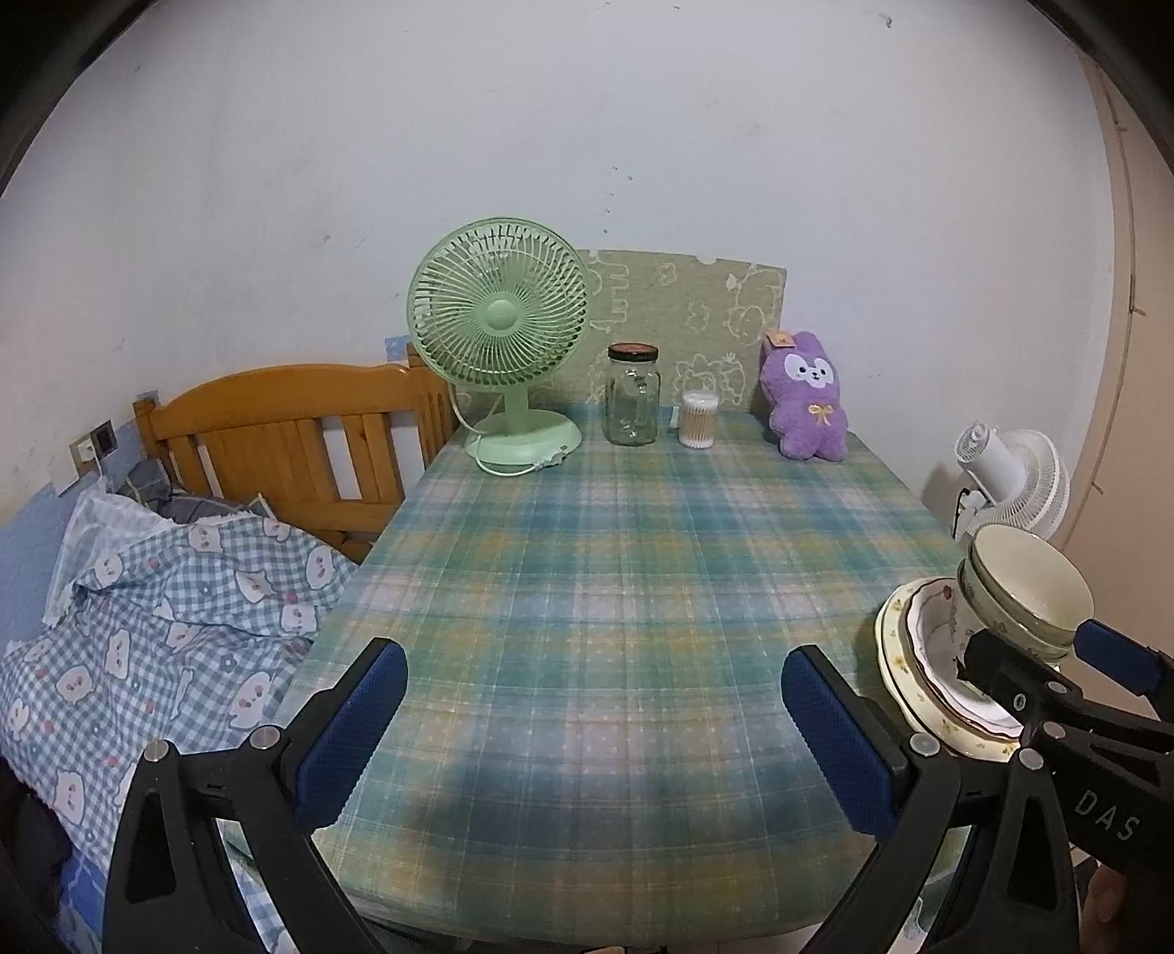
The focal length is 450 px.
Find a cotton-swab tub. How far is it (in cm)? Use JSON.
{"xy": [698, 420], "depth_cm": 63.0}
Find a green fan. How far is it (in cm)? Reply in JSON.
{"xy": [507, 344], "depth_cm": 47.9}
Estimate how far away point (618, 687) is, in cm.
30.7
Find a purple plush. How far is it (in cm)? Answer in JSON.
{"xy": [807, 400], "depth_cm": 61.2}
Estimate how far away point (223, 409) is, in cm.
72.7
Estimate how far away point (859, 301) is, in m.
0.63
